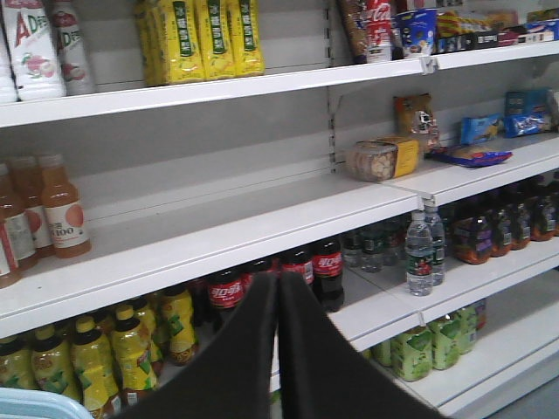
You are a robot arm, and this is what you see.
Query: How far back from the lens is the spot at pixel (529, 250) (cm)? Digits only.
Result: 131.6
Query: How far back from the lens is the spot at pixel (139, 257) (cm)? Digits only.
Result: 79.7
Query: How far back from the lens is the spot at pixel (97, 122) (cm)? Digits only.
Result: 95.8
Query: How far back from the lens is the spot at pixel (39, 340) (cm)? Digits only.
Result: 76.8
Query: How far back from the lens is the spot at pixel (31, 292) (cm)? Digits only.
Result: 70.2
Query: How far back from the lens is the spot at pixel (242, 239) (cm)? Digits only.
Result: 83.4
